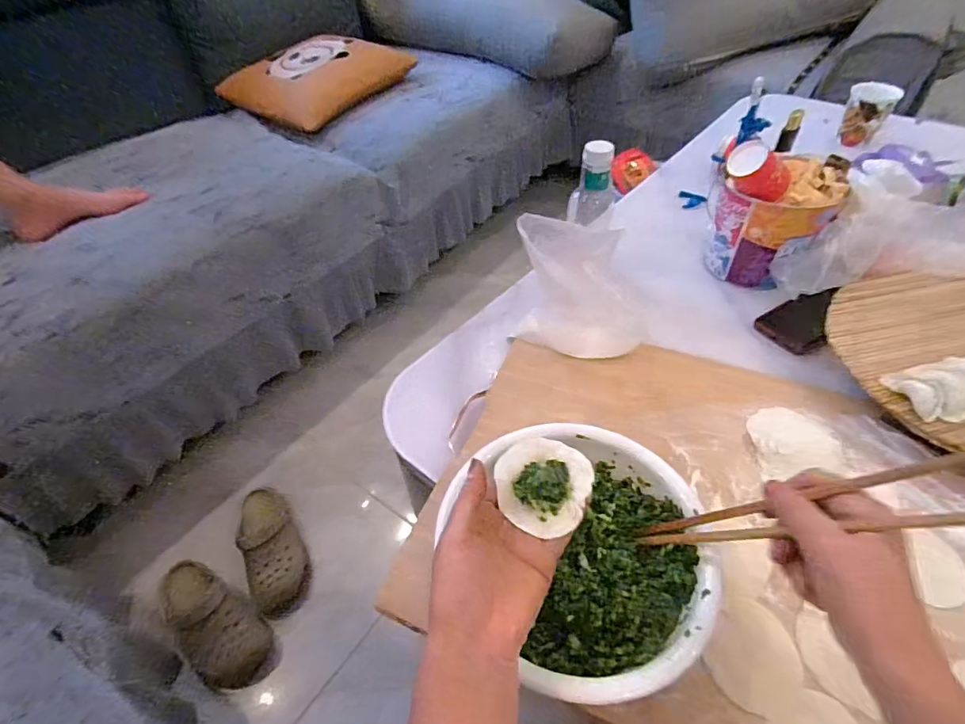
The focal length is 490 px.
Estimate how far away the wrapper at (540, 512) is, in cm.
36.0
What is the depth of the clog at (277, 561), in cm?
95.3
